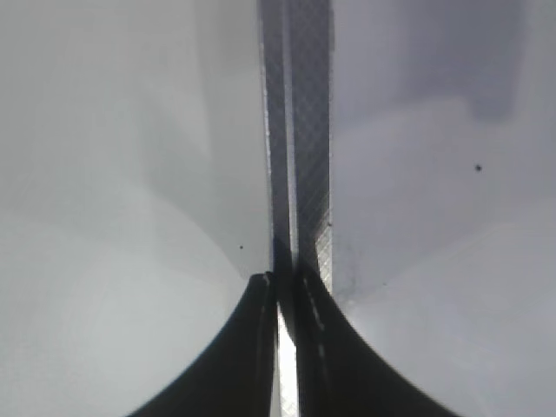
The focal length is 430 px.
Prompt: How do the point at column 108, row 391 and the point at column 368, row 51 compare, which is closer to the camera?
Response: the point at column 368, row 51

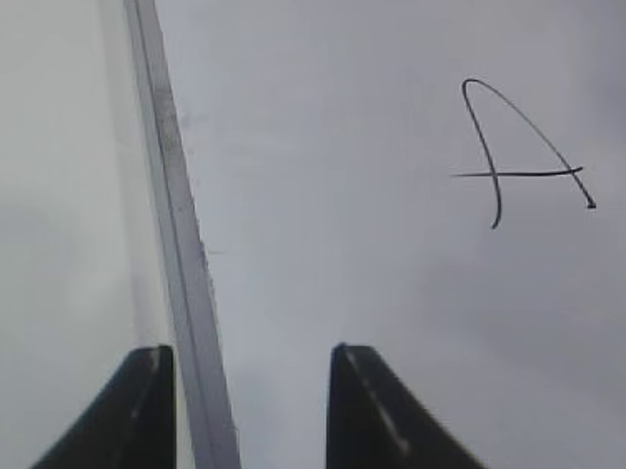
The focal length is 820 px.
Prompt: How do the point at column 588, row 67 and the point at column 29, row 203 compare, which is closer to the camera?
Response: the point at column 29, row 203

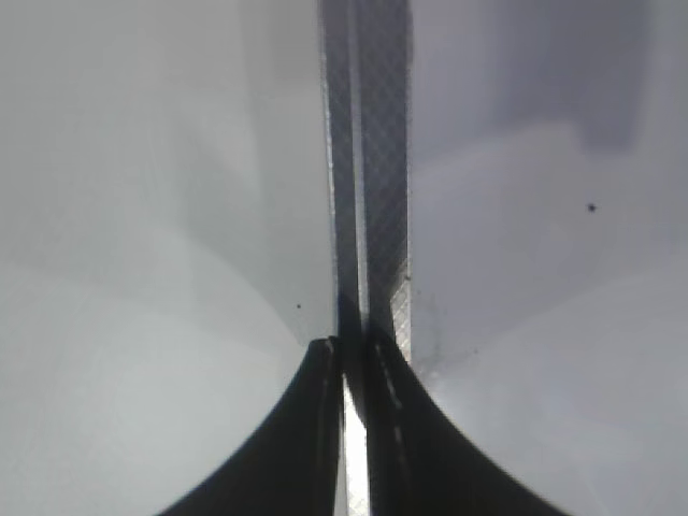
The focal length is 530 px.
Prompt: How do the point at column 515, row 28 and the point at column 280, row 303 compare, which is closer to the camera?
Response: the point at column 515, row 28

